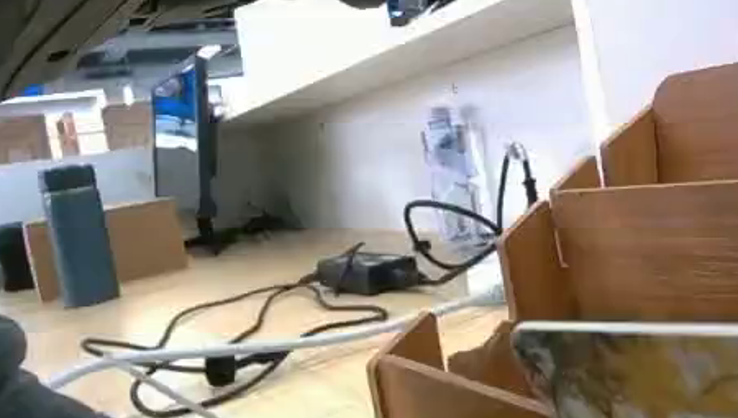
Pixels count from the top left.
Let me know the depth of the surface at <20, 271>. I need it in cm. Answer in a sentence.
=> Seen from the camera, the surface at <20, 271> lies at a depth of 118.8 centimetres.
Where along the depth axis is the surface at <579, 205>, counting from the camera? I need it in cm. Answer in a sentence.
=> Measured from the camera, the surface at <579, 205> is 19.4 centimetres away.
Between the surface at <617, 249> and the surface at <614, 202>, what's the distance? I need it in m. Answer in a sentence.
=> The surface at <617, 249> and the surface at <614, 202> sit about 0.014 metres from each other.
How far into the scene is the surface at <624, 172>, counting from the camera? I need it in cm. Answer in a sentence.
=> The surface at <624, 172> lies at roughly 21.7 centimetres from the camera.
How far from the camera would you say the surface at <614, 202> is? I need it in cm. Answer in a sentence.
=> The camera is separated from the surface at <614, 202> by 18.4 centimetres.
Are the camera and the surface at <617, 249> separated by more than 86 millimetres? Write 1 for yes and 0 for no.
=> 1
